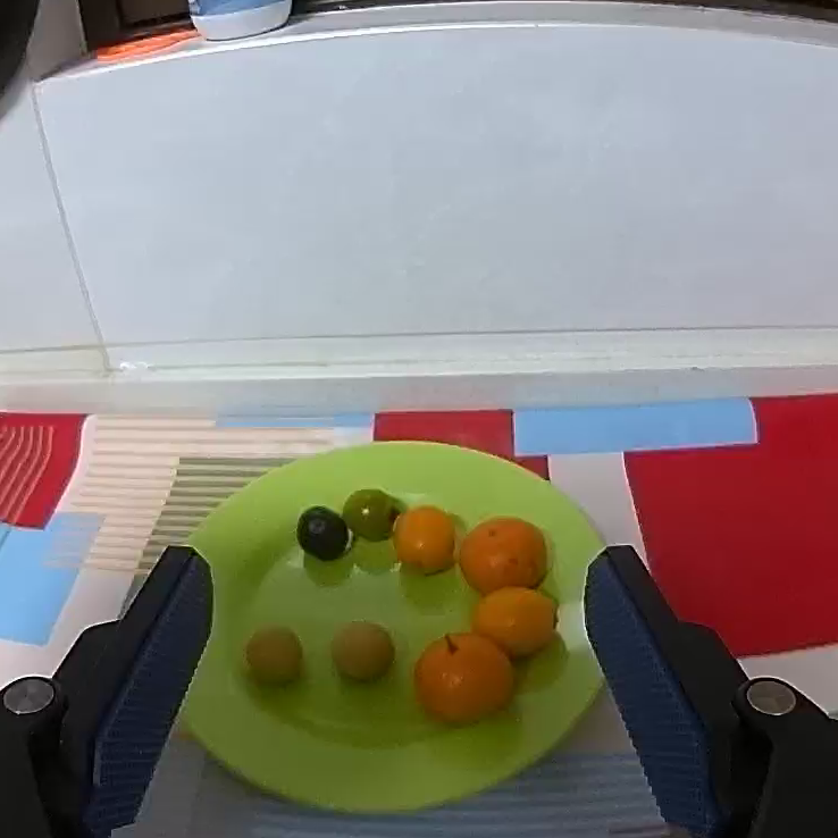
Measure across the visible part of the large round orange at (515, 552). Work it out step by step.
True size ≈ 4.1 cm
Edge pixels: (459, 560), (546, 548)
Size in the image = √((546 − 459)² + (560 − 548)²) = 88 px
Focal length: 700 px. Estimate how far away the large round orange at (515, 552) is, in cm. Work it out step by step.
Distance from the camera = focal length × true size / size in the image = 700 × 4.1 / 88 = 32.6 cm
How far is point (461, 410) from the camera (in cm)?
43.0
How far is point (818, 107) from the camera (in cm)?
32.1
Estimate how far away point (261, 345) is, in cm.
43.9
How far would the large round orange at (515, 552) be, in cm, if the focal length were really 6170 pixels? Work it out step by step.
Distance from the camera = focal length × true size / size in the image = 6170 × 4.1 / 88 = 287.5 cm
